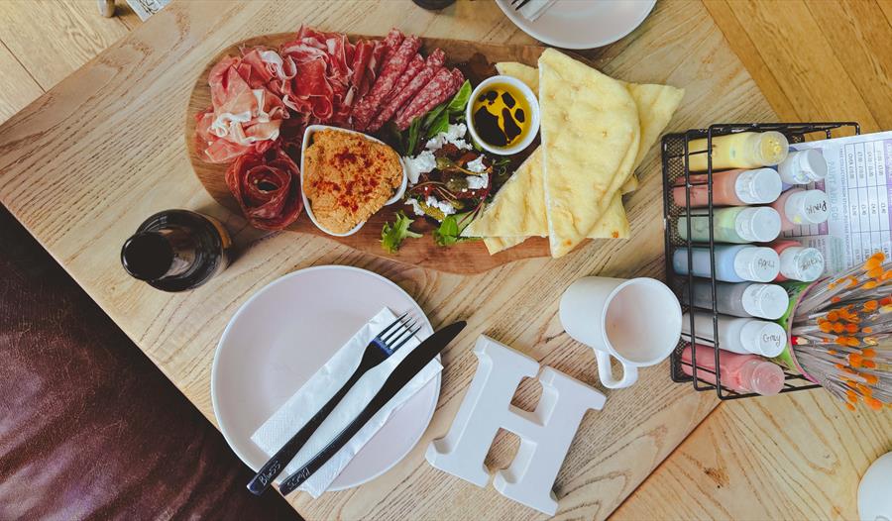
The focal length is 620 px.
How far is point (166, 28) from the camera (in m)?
0.577
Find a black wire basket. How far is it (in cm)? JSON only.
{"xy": [676, 241], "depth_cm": 61.8}
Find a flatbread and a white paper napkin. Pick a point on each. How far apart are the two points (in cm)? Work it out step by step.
Flatbread: pixel (583, 146), depth ~ 56.9 cm
White paper napkin: pixel (344, 409), depth ~ 58.5 cm
Offset across the image ~ 33.2 cm
Depth offset = 58.5 - 56.9 = 1.6 cm
Distance = sqrt(offset across the image**2 + depth offset**2) = sqrt(33.2**2 + 1.6**2) = 33.2 cm
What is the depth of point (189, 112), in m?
0.577
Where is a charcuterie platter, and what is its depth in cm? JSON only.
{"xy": [415, 147], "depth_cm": 58.8}
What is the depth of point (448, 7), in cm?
59.9
